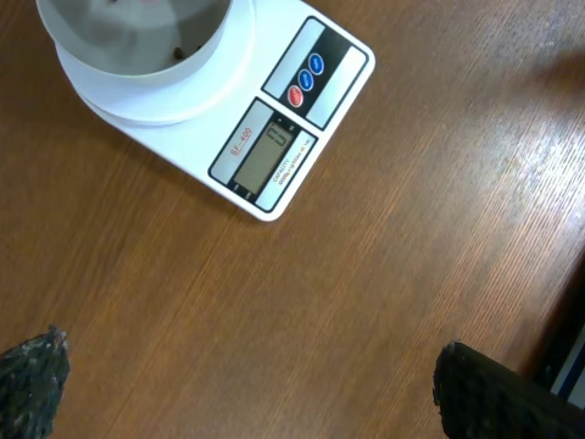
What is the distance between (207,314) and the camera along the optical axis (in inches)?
11.79

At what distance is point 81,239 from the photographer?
0.296 m

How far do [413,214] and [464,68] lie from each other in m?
0.122

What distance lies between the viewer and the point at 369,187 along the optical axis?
313 millimetres

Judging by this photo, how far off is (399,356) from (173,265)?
0.186 m

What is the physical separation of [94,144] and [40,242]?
88 mm

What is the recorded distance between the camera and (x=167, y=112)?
26.9cm

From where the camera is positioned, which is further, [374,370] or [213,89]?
[374,370]

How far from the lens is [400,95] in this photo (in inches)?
12.54

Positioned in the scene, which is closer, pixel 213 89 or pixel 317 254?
pixel 213 89

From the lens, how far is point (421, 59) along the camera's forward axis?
321 mm

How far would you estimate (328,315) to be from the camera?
30.6 centimetres

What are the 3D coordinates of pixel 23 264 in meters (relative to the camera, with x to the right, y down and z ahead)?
(-0.212, 0.035, 0.292)

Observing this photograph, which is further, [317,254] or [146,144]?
[317,254]

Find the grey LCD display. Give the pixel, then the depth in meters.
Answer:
[263, 154], 0.291 meters

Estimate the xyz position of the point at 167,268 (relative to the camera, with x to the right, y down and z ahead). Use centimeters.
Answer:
(-9.7, 3.8, 29.9)

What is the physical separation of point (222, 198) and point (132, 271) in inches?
3.55

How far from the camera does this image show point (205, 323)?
299 millimetres
